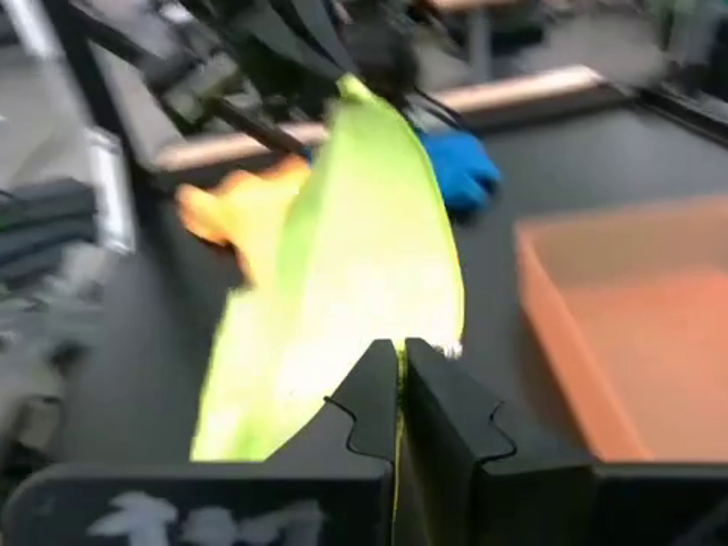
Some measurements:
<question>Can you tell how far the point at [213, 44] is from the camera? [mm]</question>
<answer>301 mm</answer>
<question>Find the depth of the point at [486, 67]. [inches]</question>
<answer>93.5 in</answer>
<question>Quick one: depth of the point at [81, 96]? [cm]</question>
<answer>55.2 cm</answer>
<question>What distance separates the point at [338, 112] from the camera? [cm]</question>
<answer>26.5 cm</answer>
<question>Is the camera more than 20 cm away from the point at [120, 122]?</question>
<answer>Yes</answer>
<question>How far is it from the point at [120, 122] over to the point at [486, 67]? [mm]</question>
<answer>2155 mm</answer>
